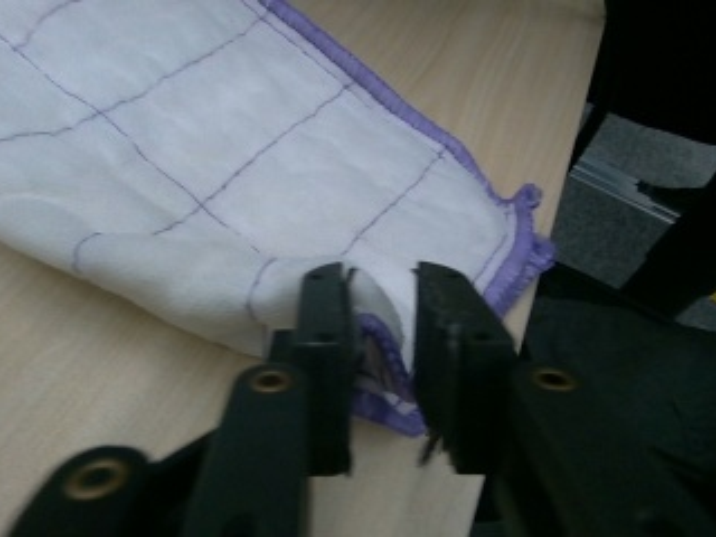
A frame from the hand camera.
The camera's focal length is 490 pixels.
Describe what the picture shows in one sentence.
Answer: A black gripper is at the corner of a white cloth with purple stitched lines and a purple border, lying on a light wood-grain tabletop near its edge.
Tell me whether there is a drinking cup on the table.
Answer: No, there isn't.
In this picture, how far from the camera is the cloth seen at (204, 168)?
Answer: 154 millimeters
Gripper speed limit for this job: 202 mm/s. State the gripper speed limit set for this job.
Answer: The gripper speed limit is 202 mm/s.
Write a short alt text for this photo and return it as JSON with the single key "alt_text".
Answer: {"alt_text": "A black two-fingered gripper at the folded corner of a white cloth with purple edging on a light wooden table."}
